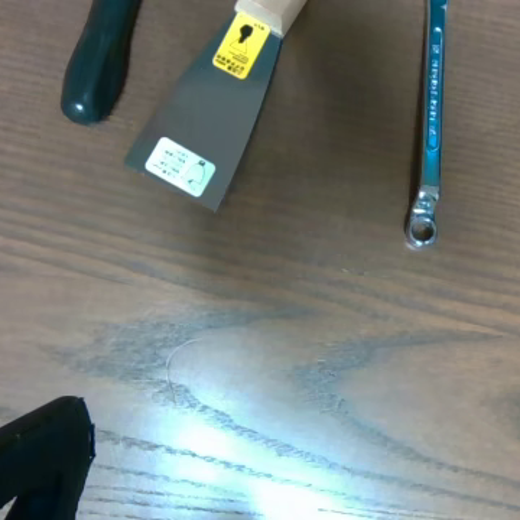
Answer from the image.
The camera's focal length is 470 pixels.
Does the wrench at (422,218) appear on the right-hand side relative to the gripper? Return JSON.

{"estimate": true}

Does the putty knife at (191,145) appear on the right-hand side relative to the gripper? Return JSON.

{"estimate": false}

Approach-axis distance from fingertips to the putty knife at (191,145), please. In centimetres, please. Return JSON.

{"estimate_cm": 15.8}

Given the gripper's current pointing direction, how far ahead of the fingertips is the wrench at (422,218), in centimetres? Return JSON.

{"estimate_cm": 15.3}

